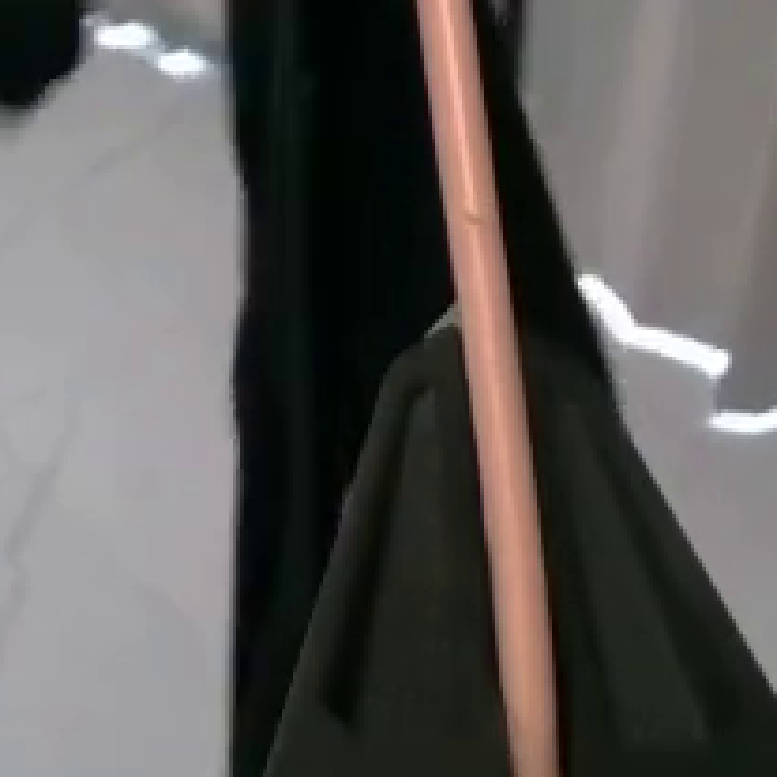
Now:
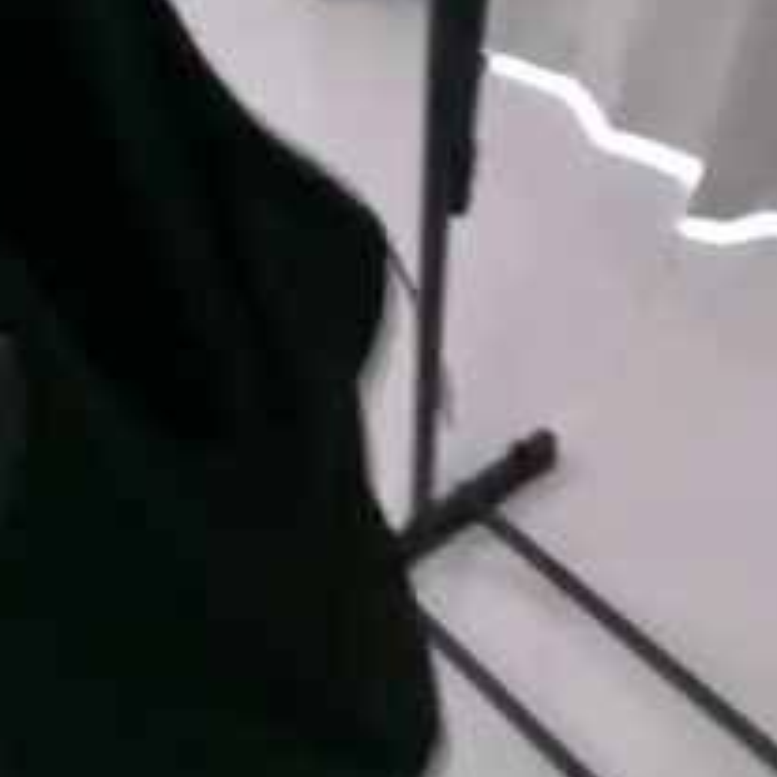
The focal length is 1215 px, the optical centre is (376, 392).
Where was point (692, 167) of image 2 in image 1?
[717, 358]
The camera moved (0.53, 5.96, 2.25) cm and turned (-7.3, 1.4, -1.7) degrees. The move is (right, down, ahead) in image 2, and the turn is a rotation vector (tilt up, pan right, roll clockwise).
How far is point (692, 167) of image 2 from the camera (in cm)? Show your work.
Same point in image 1: (717, 358)
Lens distortion: small
With the camera's turn undone = (717, 358) rotated by (7.3, -1.4, 1.7) degrees = (692, 212)
Disparity in y = 212 - 167 = 45 px
Pixels from centre = 212 - 392 = -180 px
Depth = (focal length * move down - pixels from centre * move ahead) / disparity = (1215 * 5.96 - (-180) * 2.25) / 45 = (7241.4 - (-405)) / 45 = 7646.4 / 45 = 169.9 cm
